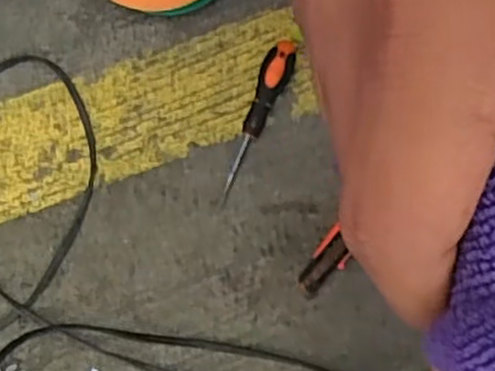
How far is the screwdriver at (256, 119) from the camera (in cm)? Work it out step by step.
Opposite edges: (278, 41), (225, 202)
True span across the line of sight ≈ 15.6 cm
Span in pixels = √((278 − 225)² + (202 − 41)²) = 169 px
Focal length ≈ 730 px
Depth = focal length × true span ÷ span in pixels = 730 × 15.6 ÷ 169 = 67.4 cm
